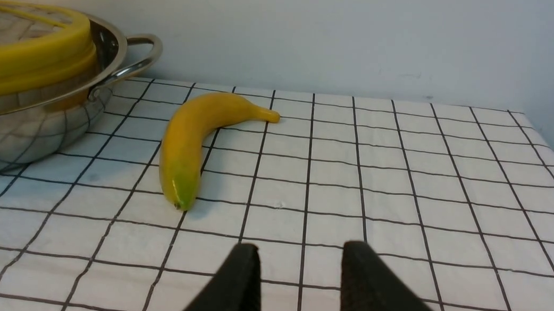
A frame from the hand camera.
please estimate depth for pixel (466, 305)
Use millimetres. Just the number.
328
What's the distance between pixel (393, 161) and pixel (166, 137), in millimetres? Just the number.
220
In three-dimensional space, how far apart are pixel (44, 214) and pixel (136, 248), in millimetres? Just the number.
83
How far away from the viewer does pixel (147, 166) sit, in millimetres? Just the number.
441
Which object lies further away from the lens, pixel (393, 161) or pixel (2, 122)?
pixel (393, 161)
